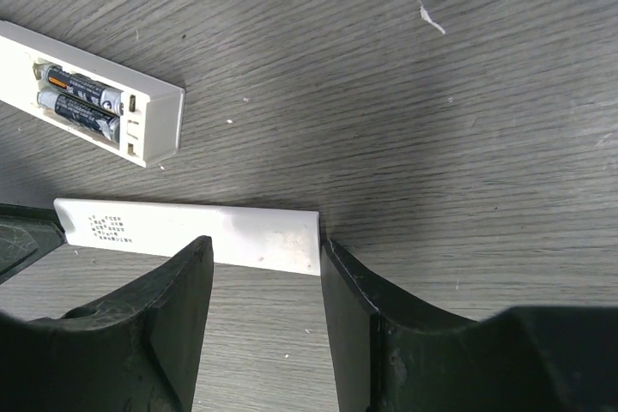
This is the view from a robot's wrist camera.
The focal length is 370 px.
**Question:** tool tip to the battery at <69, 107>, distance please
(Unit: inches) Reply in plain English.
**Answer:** The battery at <69, 107> lies roughly 4 in from the fingertips.

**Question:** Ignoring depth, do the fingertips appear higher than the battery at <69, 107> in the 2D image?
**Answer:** No.

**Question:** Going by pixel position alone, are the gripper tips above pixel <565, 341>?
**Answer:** Yes.

